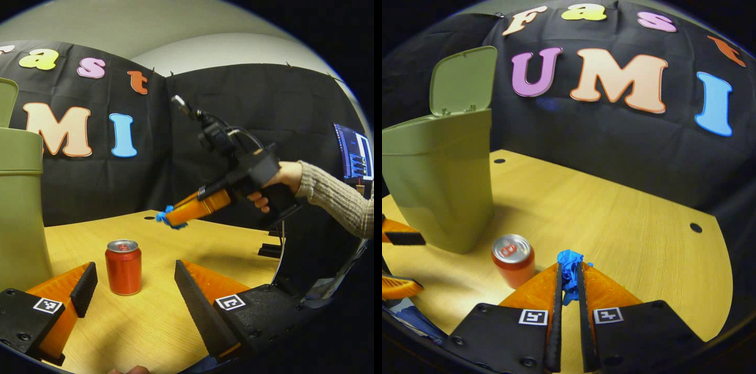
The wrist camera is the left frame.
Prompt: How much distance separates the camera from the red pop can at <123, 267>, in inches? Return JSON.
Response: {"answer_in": 7.6}

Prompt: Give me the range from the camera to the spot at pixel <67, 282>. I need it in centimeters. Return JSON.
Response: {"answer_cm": 7.5}

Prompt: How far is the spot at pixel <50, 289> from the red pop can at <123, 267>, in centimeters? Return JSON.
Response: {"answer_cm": 14.5}

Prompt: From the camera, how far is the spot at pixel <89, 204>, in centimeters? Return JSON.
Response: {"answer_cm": 66.6}

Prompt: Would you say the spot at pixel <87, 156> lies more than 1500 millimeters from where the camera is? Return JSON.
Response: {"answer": false}

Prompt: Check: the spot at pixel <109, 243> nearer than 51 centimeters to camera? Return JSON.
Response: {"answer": true}

